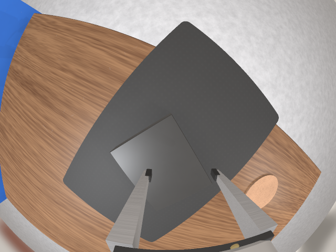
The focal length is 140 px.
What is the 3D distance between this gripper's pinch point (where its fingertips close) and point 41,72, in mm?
344

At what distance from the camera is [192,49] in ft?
0.689

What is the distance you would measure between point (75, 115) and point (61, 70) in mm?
99

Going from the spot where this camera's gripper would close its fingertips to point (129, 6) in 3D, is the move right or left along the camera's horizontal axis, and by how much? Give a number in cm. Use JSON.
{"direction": "left", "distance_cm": 30.4}

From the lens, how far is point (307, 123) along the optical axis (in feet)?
3.034

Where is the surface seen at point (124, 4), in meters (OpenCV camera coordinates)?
(-0.331, -0.917, 0.757)

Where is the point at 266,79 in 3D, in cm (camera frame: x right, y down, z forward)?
(74.7, -35.4, 86.3)

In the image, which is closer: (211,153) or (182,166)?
(182,166)

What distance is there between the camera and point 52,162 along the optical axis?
0.238 m

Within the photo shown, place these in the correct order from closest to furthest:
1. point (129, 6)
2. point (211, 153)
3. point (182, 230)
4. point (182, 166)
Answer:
point (182, 166)
point (211, 153)
point (182, 230)
point (129, 6)

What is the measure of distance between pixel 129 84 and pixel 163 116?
0.077 meters

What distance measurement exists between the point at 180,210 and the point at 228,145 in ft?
0.537

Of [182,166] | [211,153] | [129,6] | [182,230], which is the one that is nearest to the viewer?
[182,166]

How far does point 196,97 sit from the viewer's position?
8.77 inches

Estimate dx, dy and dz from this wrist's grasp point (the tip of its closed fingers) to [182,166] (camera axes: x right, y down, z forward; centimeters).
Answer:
(0.5, 0.6, 4.6)

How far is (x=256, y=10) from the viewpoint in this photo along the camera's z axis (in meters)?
0.763

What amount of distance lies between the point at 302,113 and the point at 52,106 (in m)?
1.660

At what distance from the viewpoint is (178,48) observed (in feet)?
0.687

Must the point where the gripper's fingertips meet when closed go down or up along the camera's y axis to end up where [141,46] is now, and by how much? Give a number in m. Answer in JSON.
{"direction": "up", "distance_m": 0.187}

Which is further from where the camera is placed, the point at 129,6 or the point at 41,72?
the point at 129,6

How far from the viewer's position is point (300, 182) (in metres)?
0.262

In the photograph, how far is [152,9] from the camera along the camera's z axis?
2.535 feet

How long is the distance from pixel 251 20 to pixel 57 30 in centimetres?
127.8

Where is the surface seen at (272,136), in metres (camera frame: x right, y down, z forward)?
(0.216, 0.021, 0.237)

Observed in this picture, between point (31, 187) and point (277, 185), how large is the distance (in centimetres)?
67.3

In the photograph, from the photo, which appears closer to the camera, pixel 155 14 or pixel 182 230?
pixel 182 230

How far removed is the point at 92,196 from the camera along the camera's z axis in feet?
0.820
